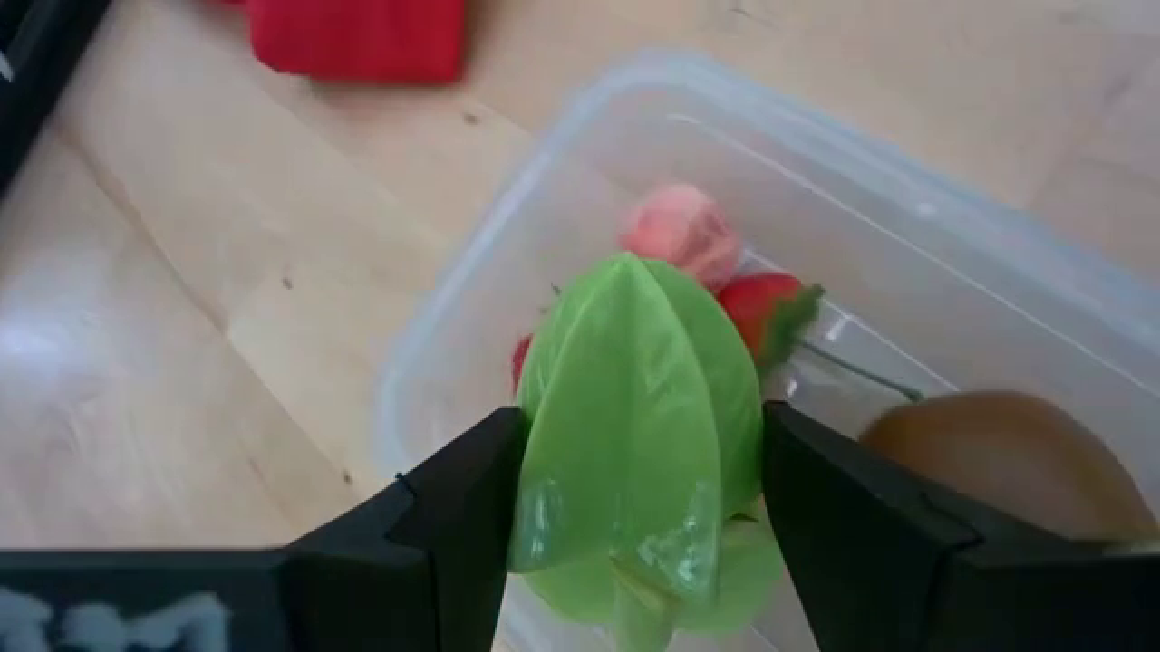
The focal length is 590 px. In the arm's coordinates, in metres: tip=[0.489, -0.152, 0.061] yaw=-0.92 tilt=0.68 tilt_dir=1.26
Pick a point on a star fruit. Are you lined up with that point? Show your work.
Star fruit: pixel (638, 435)
Where the gripper would land, going straight down: (637, 428)
Offset right in the picture ≈ 0.007 m
Offset up in the picture ≈ -0.001 m
Picture right, in the arm's axes = (cos(yaw), sin(yaw)) = (cos(-0.92), sin(-0.92)) = (0.606, -0.796)
Picture up, in the arm's axes = (-sin(yaw), cos(yaw)) = (0.796, 0.606)
Move = offset right * picture right + offset up * picture up = 0.007 * (0.606, -0.796) + (-0.001) * (0.796, 0.606) = (0.003, -0.006) m
New position = tip + move = (0.489, -0.152) + (0.003, -0.006) = (0.492, -0.158) m
Length of the move = sqrt(0.003^2 + (-0.006)^2) = 0.007 m
Lined up (within 0.02 m)? 0.007 < 0.02, so yes
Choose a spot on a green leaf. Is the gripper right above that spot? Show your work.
Green leaf: pixel (787, 326)
Where the gripper would land, going straight down: (637, 428)
Offset right in the picture ≈ 0.024 m
Offset up in the picture ≈ 0.026 m
Picture right, in the arm's axes = (cos(yaw), sin(yaw)) = (cos(-0.92), sin(-0.92)) = (0.606, -0.796)
Picture up, in the arm's axes = (-sin(yaw), cos(yaw)) = (0.796, 0.606)
Move = offset right * picture right + offset up * picture up = 0.024 * (0.606, -0.796) + 0.026 * (0.796, 0.606) = (0.035, -0.003) m
New position = tip + move = (0.489, -0.152) + (0.035, -0.003) = (0.524, -0.155) m
Length of the move = sqrt(0.035^2 + (-0.003)^2) = 0.035 m
Lined up (within 0.02 m)? 0.035 >= 0.02, so no
